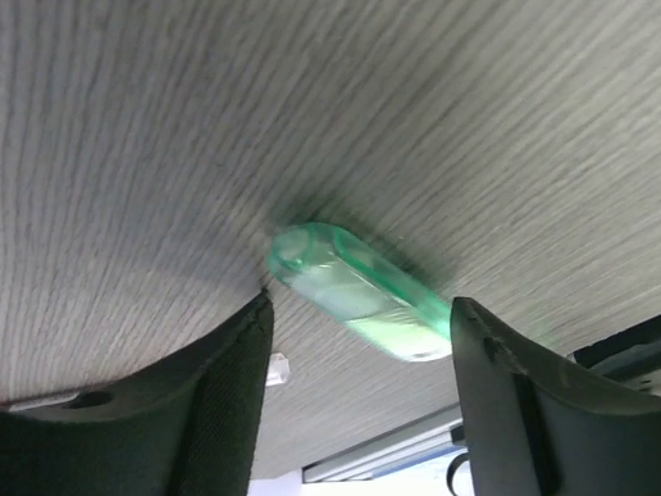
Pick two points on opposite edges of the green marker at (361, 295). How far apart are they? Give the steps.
True size ~ 2.1 cm
Edges: (343, 323), (387, 259)
Size in pixels = sqrt((387 - 343)**2 + (323 - 259)**2) = 78 px
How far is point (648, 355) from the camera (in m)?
0.255
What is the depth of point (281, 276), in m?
0.125
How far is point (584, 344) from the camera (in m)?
0.227
